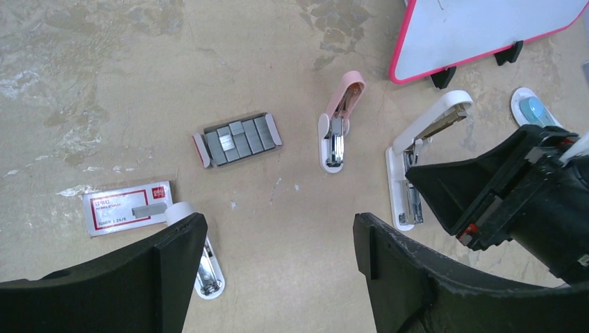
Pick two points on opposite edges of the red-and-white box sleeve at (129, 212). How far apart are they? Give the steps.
True span ≈ 3.6 cm
Edge pixels: (125, 187), (132, 228)
Span in the image = √((132 - 125)² + (228 - 187)²) = 42 px
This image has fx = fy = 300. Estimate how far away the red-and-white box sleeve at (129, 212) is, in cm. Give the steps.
Distance from the camera = focal length · true span / span in the image = 300 · 3.6 / 42 = 25.7 cm
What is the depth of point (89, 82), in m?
0.269
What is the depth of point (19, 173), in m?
0.246
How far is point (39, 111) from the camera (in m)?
0.254
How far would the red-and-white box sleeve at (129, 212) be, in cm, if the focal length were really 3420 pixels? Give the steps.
Distance from the camera = focal length · true span / span in the image = 3420 · 3.6 / 42 = 293.1 cm
